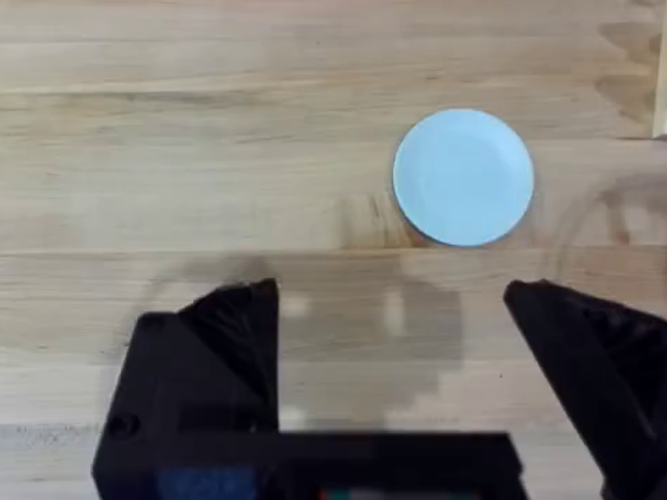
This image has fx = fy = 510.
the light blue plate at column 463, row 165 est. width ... 0.114 m.
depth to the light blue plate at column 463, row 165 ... 0.421 m.
